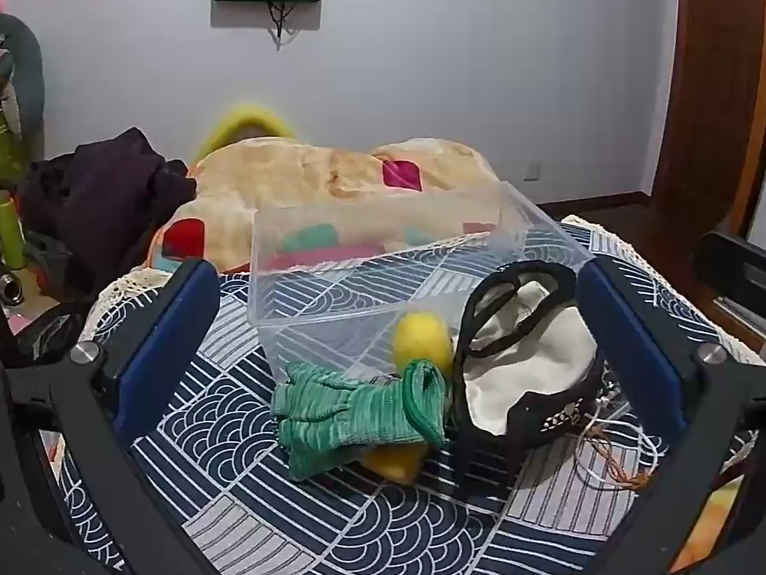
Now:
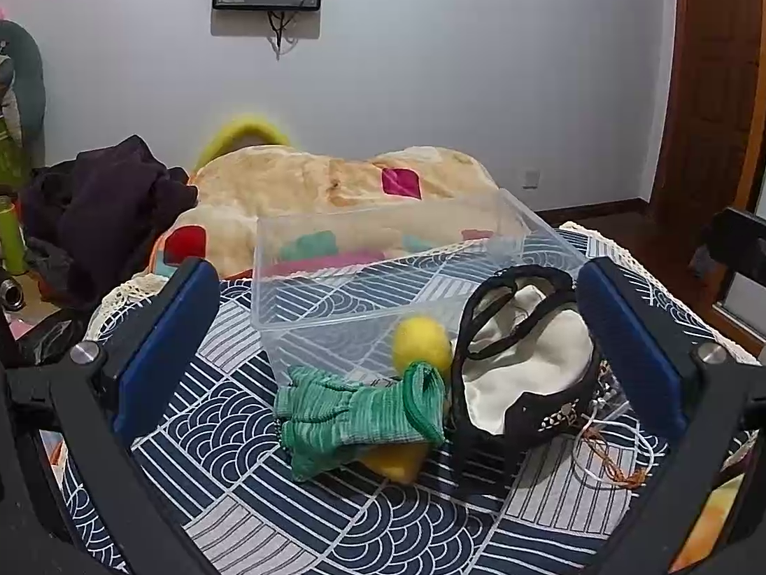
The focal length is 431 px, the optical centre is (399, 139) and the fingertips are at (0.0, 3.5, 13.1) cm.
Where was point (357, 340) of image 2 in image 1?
[357, 336]
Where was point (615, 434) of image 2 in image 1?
[619, 433]
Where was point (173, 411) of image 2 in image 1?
[171, 409]
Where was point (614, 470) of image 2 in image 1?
[617, 470]
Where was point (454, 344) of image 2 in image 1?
[455, 341]
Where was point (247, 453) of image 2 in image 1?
[244, 451]
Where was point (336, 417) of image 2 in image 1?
[334, 416]
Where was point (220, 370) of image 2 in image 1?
[217, 366]
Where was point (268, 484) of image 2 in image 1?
[265, 483]
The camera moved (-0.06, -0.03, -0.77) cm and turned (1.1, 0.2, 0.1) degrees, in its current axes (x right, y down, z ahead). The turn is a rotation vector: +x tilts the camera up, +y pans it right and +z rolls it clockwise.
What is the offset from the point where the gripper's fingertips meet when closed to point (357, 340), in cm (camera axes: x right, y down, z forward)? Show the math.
In image 1: (357, 336)
Lens distortion: too large to triangulate
Depth by eye ≈ 26.6 cm
Right of the camera ≈ -2.8 cm
Down from the camera ≈ 13.4 cm
Offset = (right, down, depth) - fingertips = (-2.8, 13.4, 26.6) - (0.0, 3.5, 13.1) = (-2.8, 9.9, 13.5) cm
Would the fingertips close on that exact spot? no
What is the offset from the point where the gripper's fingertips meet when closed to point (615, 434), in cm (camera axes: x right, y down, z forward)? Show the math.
In image 1: (619, 433)
Lens distortion: large, but it has little effect on this depth
Corrected for the turn = (619, 433) rotated by (-1.1, -0.2, -0.1) degrees = (621, 444)
Shift in y = 444 - 434 = 10 px
Pixels from centre = 444 - 139 = 305 px
Depth = (focal length · move down - pixels from centre · move ahead) / shift = (431 · (-0.03) - 305 · (-0.77)) / 10 = (-12.93 - (-234.85)) / 10 = 221.92 / 10 = 22.2 cm
Right of the camera ≈ 15.3 cm
Down from the camera ≈ 20.8 cm
Offset = (right, down, depth) - fingertips = (15.3, 20.8, 22.2) - (0.0, 3.5, 13.1) = (15.3, 17.3, 9.1) cm
Would the fingertips close on that exact spot? no
